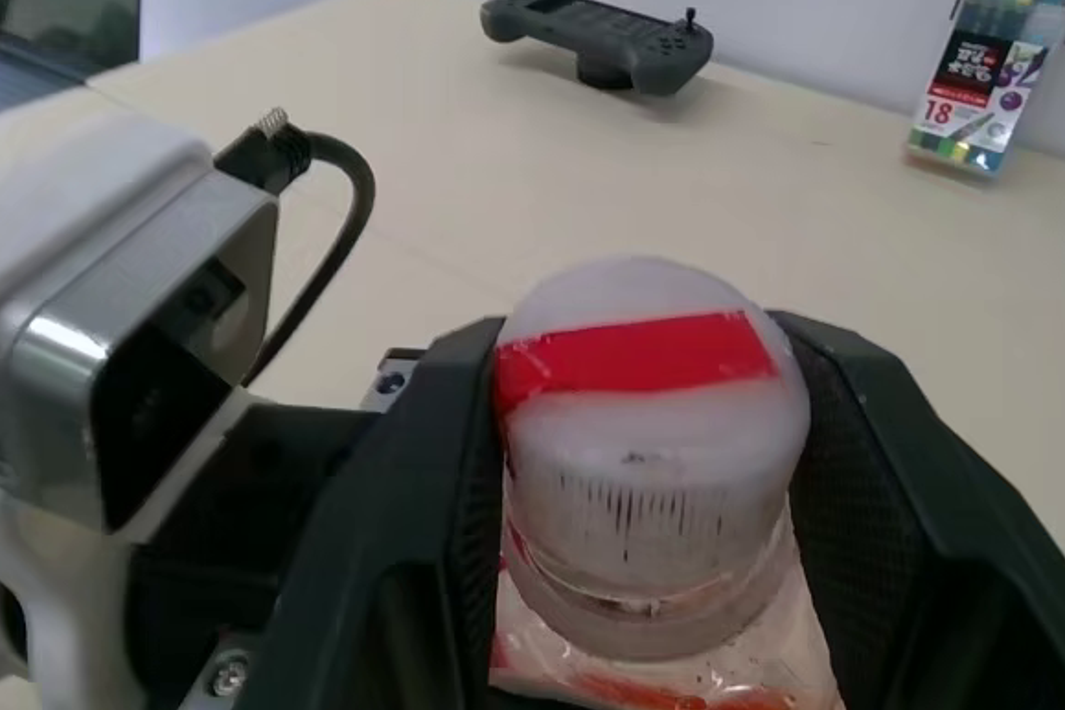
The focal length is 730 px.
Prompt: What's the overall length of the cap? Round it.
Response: roughly 5 cm

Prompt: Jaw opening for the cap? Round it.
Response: roughly 3 cm

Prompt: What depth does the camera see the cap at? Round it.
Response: roughly 8 cm

